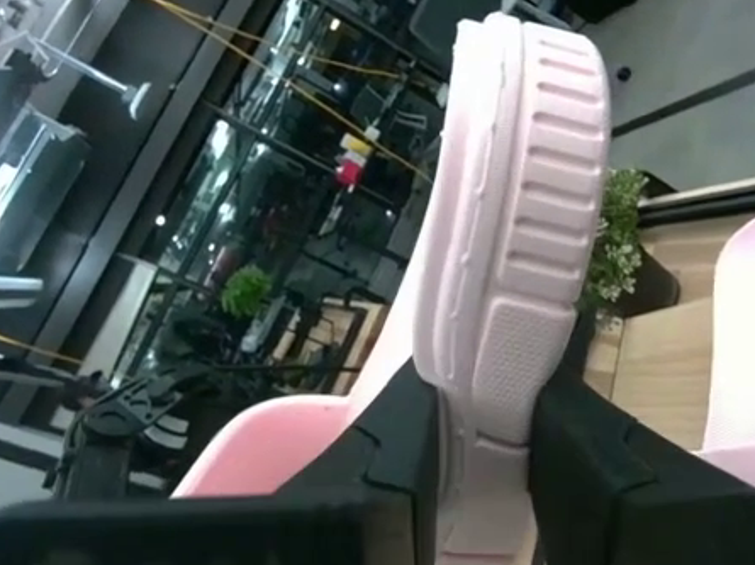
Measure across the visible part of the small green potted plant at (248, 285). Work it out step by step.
Physical size ≈ 23.1 cm
Edge pixels: (232, 316), (258, 268)
Apparent size = √((258 − 232)² + (316 − 268)²) = 55 px
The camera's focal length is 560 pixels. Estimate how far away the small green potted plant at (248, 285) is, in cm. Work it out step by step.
Distance = focal length × physical size / apparent size = 560 × 23.1 / 55 = 235.2 cm
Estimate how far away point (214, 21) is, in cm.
430.3
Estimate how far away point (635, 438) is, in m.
0.07
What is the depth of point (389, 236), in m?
4.69
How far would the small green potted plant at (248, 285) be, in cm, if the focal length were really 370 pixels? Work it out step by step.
Distance = focal length × physical size / apparent size = 370 × 23.1 / 55 = 155.4 cm
